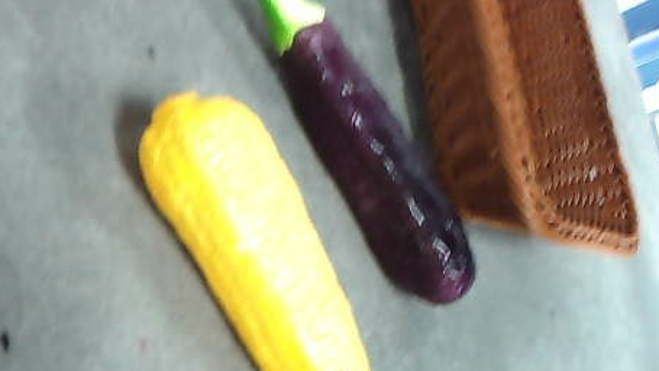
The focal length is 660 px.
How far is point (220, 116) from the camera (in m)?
0.21
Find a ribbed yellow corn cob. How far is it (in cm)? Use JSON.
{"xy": [220, 181], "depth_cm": 20.9}
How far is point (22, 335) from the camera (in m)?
0.18
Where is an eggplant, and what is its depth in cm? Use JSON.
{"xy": [407, 218], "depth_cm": 30.4}
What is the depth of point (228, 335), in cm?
24.1
